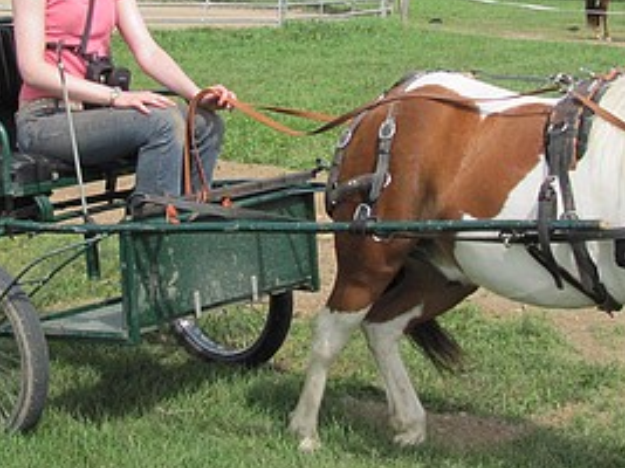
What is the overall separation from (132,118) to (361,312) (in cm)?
114

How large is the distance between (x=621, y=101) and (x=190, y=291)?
1719mm

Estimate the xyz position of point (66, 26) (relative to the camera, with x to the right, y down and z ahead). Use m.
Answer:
(-0.96, -0.81, 5.58)

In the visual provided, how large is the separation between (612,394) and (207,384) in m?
1.73

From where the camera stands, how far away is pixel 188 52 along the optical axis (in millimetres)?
19750

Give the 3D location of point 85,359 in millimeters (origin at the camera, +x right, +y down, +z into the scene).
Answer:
(-1039, 572, 6590)

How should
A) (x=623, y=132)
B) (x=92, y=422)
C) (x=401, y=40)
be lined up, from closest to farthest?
(x=623, y=132) < (x=92, y=422) < (x=401, y=40)

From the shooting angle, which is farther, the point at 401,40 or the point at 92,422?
the point at 401,40

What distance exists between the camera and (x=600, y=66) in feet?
61.1

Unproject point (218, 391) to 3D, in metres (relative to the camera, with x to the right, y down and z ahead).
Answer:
(-0.40, 0.66, 6.11)

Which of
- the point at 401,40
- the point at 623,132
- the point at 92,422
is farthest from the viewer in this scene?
the point at 401,40

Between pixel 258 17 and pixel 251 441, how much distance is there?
20844mm

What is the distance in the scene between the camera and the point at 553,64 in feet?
59.8

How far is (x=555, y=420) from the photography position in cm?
600

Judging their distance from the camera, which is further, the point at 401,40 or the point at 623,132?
the point at 401,40

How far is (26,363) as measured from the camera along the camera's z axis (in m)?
5.33

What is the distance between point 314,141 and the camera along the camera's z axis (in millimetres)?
12212

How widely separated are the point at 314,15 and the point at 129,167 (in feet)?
66.6

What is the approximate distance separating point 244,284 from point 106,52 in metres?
1.11

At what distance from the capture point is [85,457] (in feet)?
17.0

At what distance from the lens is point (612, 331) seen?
717 centimetres

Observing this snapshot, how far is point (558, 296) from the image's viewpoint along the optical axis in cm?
501

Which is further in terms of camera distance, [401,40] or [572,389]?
[401,40]
